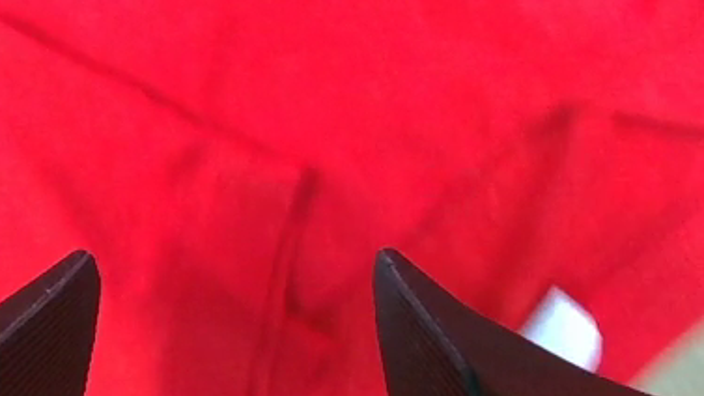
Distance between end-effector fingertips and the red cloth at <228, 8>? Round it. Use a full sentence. The gap between the jaw tips and the red cloth at <228, 8> is about 7 centimetres.
